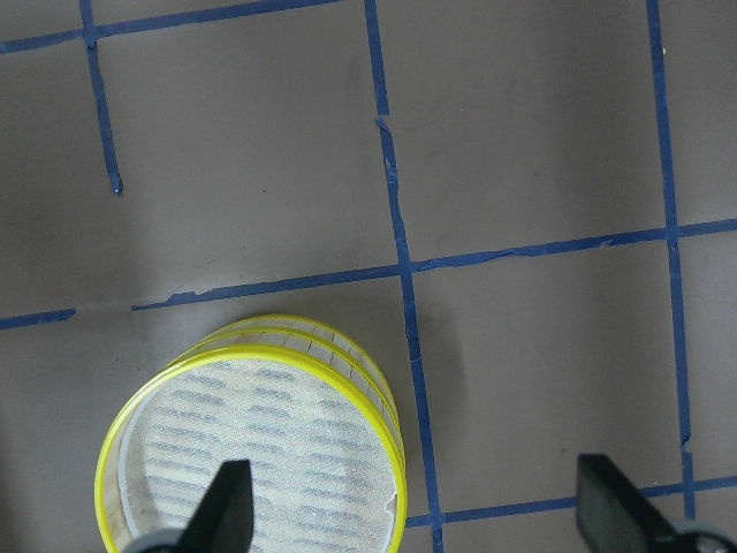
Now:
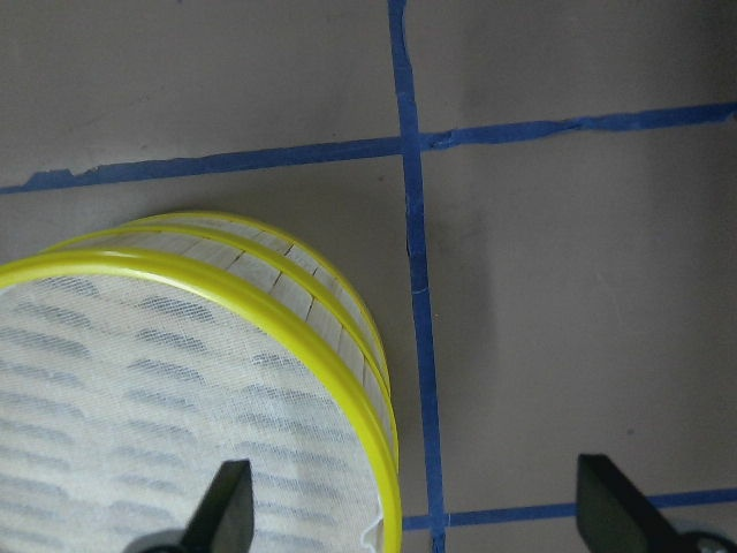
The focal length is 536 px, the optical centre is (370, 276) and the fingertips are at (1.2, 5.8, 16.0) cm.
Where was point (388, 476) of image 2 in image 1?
[400, 470]
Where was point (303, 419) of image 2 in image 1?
[348, 438]
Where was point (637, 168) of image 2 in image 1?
[547, 278]
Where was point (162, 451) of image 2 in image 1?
[265, 460]
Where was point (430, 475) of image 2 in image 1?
[429, 485]
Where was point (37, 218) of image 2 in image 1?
[173, 321]
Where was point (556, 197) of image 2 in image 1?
[498, 297]
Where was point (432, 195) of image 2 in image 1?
[420, 299]
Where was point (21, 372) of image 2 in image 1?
[185, 416]
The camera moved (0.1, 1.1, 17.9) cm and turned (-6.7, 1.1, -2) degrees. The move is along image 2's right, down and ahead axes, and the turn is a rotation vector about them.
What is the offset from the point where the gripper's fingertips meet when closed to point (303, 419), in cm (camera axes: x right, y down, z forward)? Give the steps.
Match in image 1: (348, 438)
Lens distortion: small
With the camera's turn undone = (348, 438) rotated by (6.7, -1.1, 2) degrees = (334, 371)
Shift in y = 371 - 419 = -48 px
Pixels from centre = 371 - 276 = 95 px
Depth = (focal length * move down - pixels from centre * move ahead) / shift = (536 * 1.1 - 95 * 17.9) / (-48) = (589.6 - 1700.5) / (-48) = -1110.9 / (-48) = 23.1 cm
Right of the camera = (x - centre x) * depth / focal length = (303 - 370) * 23.1 / 536 = -2.9 cm
Down from the camera = (y - centre y) * depth / focal length = (419 - 276) * 23.1 / 536 = 6.2 cm
From the fingertips = (right, down, depth) - fingertips = (-2.9, 6.2, 23.1) - (1.2, 5.8, 16.0) = (-4.1, 0.4, 7.1) cm
Between the fingers? no
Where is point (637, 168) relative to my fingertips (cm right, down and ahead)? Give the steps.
Match in image 1: (547, 278)
Lens distortion: small
With the camera's turn undone = (547, 278) rotated by (6.7, -1.1, 2) degrees = (538, 221)
Shift in x = 538 - 637 = -99 px
Pixels from centre = 538 - 370 = 168 px
Depth = (focal length * move right - pixels from centre * move ahead) / shift = (536 * 0.1 - 168 * 17.9) / (-99) = (53.6 - 3007.2) / (-99) = -2953.6 / (-99) = 29.8 cm
Right of the camera = (x - centre x) * depth / focal length = (637 - 370) * 29.8 / 536 = 14.8 cm
Down from the camera = (y - centre y) * depth / focal length = (168 - 276) * 29.8 / 536 = -6.0 cm
From the fingertips = (right, down, depth) - fingertips = (14.8, -6.0, 29.8) - (1.2, 5.8, 16.0) = (13.6, -11.8, 13.8) cm
Between the fingers? no
